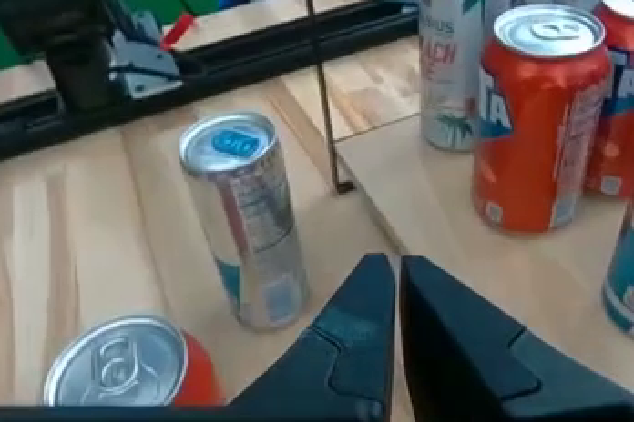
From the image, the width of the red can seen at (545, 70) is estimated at 6.0 cm.
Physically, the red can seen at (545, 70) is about 12.8 cm in length.
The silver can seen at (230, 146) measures 4.8 cm across.
